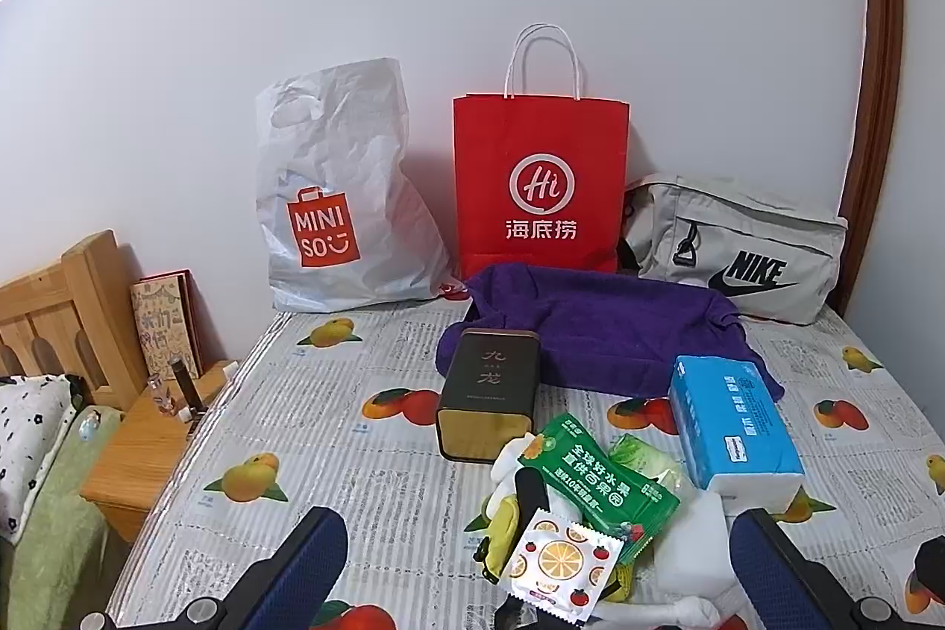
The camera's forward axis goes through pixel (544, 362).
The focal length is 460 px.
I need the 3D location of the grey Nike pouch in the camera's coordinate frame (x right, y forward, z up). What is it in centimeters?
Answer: [28.4, 58.0, 18.1]
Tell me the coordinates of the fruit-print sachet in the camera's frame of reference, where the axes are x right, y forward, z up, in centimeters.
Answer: [1.6, 27.9, -11.7]
